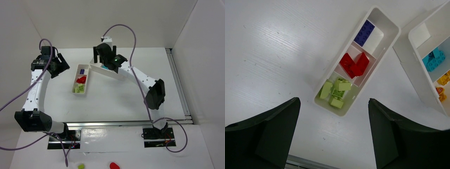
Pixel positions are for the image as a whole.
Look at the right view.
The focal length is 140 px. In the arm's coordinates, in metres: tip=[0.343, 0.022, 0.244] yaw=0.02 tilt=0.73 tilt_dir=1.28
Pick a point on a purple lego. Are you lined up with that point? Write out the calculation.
Purple lego: at (364, 32)
Where the gripper would land if lowered vertically: (313, 75)
Error right in the picture ≈ 0.136 m
Error up in the picture ≈ 0.113 m
Picture right, in the arm's axes = (cos(yaw), sin(yaw)) = (cos(0.02), sin(0.02)) = (1.000, 0.020)
Picture up, in the arm's axes = (-sin(yaw), cos(yaw)) = (-0.020, 1.000)
Move = error right × picture right + error up × picture up = 0.136 × (1.000, 0.020) + 0.113 × (-0.020, 1.000) = (0.134, 0.116) m
Target = tip + move = (0.343, 0.022) + (0.134, 0.116) = (0.477, 0.138) m
Distance to move = √(0.134² + 0.116²) = 0.177 m
Lined up (within 0.02 m)? 0.177 ≥ 0.02, so no
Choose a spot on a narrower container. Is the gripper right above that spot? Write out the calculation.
Narrower container: at (387, 18)
Where the gripper would land if lowered vertically: (313, 75)
Error right in the picture ≈ 0.169 m
Error up in the picture ≈ 0.138 m
Picture right, in the arm's axes = (cos(yaw), sin(yaw)) = (cos(0.02), sin(0.02)) = (1.000, 0.020)
Picture up, in the arm's axes = (-sin(yaw), cos(yaw)) = (-0.020, 1.000)
Move = error right × picture right + error up × picture up = 0.169 × (1.000, 0.020) + 0.138 × (-0.020, 1.000) = (0.166, 0.141) m
Target = tip + move = (0.343, 0.022) + (0.166, 0.141) = (0.509, 0.163) m
Distance to move = √(0.166² + 0.141²) = 0.218 m
Lined up (within 0.02 m)? 0.218 ≥ 0.02, so no
